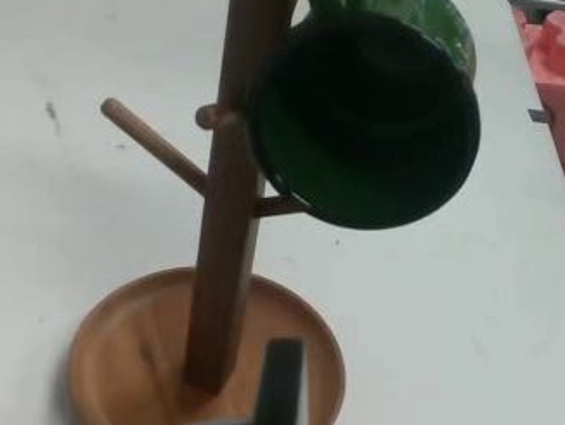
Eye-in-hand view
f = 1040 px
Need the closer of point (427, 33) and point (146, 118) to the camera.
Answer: point (427, 33)
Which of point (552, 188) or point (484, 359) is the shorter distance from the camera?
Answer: point (484, 359)
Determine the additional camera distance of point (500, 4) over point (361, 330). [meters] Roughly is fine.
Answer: about 0.33 m
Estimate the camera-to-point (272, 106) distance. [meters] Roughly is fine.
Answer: about 0.42 m
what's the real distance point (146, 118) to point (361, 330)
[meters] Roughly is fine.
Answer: about 0.24 m
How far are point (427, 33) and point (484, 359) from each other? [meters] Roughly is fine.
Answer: about 0.30 m
